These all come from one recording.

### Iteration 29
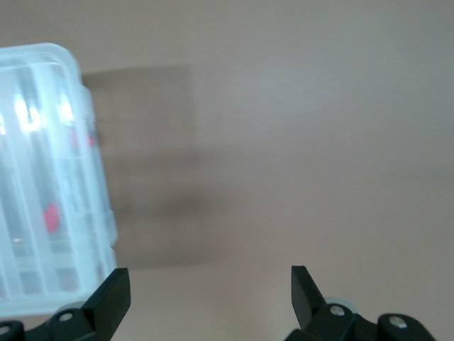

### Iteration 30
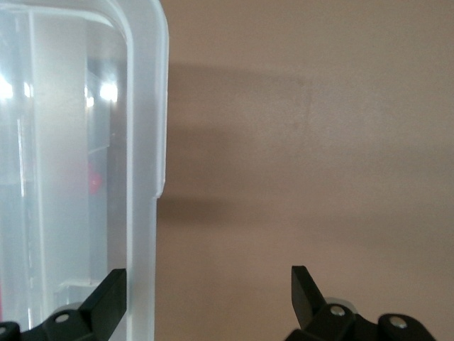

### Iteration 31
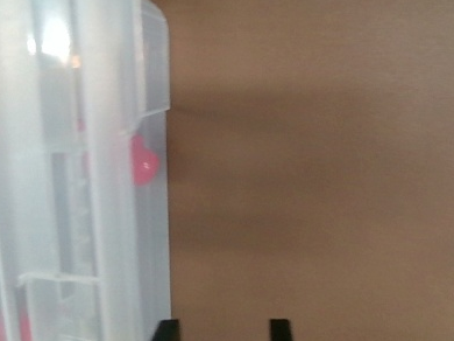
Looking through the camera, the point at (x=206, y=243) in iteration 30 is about 31.9 cm away.
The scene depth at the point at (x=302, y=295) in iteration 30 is 12.6 cm.
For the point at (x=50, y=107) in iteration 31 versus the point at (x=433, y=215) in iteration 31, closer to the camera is the point at (x=50, y=107) in iteration 31.
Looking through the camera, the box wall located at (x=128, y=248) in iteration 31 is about 18.6 cm away.
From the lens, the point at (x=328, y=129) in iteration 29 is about 53.5 cm away.
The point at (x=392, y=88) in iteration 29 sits 51.6 cm from the camera.
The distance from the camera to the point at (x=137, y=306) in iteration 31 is 19.5 cm.
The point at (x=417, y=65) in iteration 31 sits 27.0 cm from the camera.
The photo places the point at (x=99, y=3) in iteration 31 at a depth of 17.0 cm.
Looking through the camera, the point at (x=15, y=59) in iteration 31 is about 20.7 cm away.
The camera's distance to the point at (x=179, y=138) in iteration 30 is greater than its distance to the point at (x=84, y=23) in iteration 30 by 8.5 cm.
